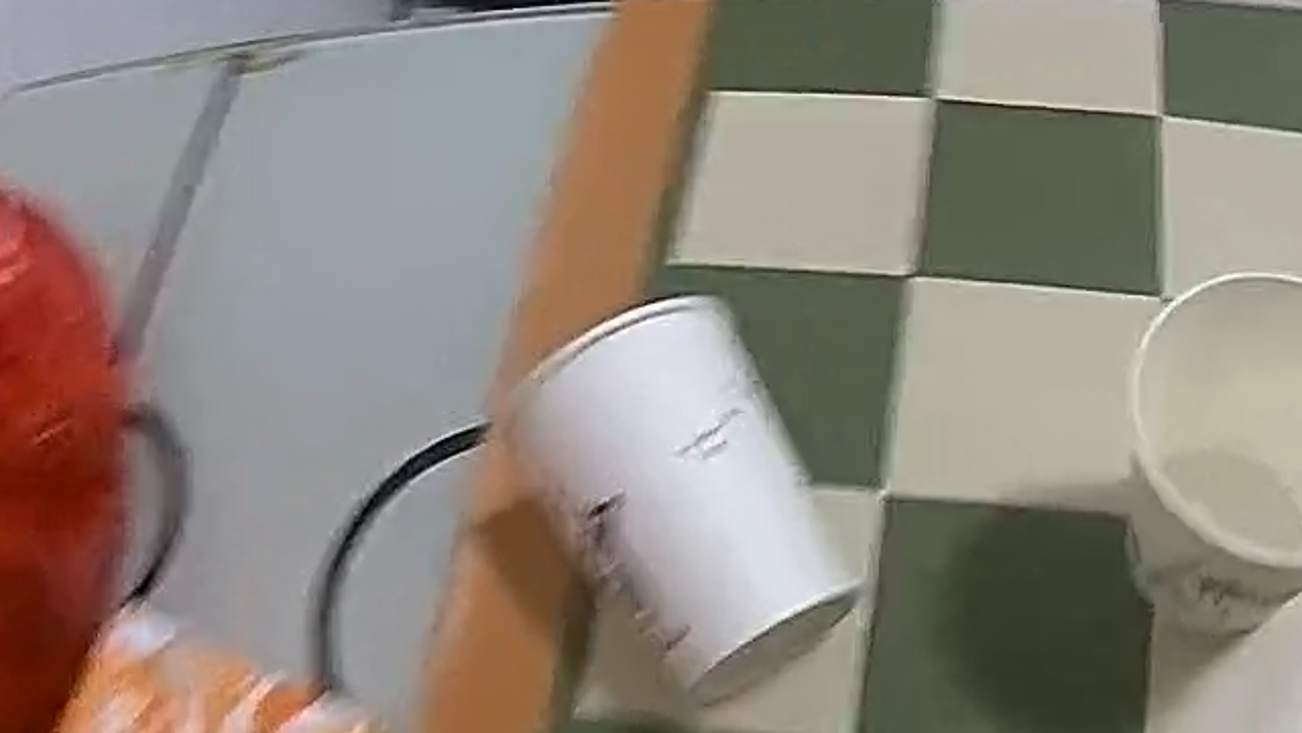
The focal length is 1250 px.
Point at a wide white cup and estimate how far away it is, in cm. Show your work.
Location: (649, 434)
Edge pixels: (574, 555), (793, 446)
Apparent span = √((793 − 574)² + (555 − 446)²) = 245 px
Actual span ≈ 6.4 cm
Distance = focal length × actual span ÷ apparent span = 1250 × 6.4 ÷ 245 = 32.7 cm
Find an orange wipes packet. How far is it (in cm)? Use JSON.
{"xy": [173, 719], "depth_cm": 30.8}
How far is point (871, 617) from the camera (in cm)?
35.4
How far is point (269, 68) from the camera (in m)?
0.48
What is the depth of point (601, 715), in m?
0.35
